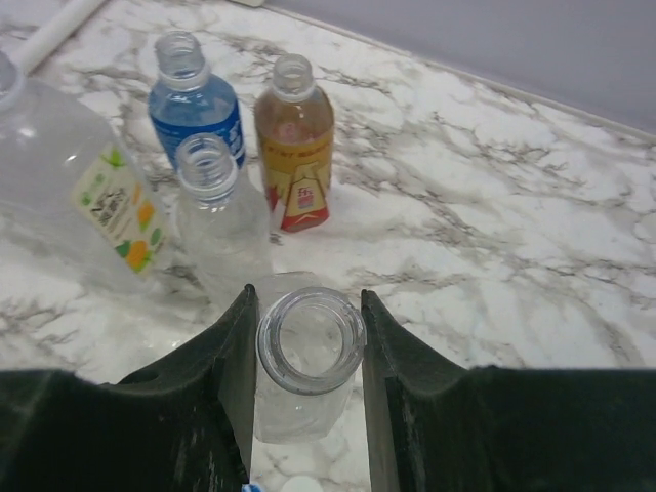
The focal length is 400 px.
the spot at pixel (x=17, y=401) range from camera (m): 0.03
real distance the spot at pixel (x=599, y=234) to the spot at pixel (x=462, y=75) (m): 0.27
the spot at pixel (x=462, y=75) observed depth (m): 0.54
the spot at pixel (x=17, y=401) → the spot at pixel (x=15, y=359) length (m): 0.42
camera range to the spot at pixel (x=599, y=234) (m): 0.45
